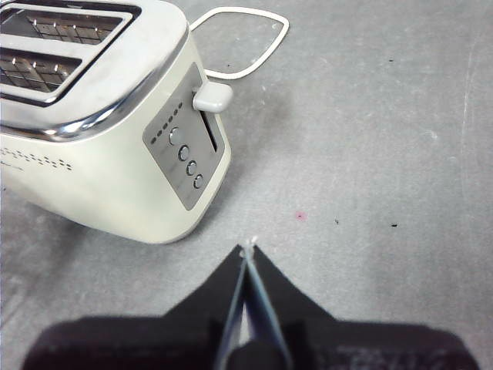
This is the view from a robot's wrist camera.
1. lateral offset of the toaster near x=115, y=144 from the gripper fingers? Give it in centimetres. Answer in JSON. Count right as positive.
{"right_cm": -9.1}
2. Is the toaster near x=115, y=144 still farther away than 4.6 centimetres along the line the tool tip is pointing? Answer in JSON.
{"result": true}
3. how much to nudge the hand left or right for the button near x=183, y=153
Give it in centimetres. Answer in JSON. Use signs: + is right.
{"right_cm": -5.7}
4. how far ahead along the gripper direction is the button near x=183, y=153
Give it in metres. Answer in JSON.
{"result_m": 0.166}
